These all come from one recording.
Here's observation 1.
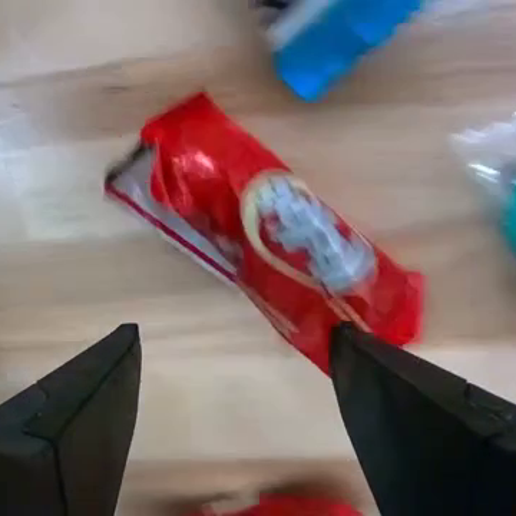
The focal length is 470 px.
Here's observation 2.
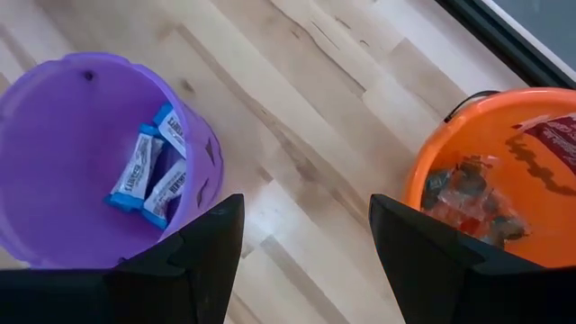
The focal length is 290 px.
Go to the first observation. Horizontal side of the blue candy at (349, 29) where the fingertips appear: left
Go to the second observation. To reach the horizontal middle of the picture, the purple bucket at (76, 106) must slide right.
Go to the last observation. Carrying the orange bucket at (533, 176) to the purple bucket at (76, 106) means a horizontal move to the left in the frame.
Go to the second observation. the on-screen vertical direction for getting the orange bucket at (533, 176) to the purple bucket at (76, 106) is up
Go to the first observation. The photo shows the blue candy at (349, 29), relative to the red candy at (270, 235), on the right.
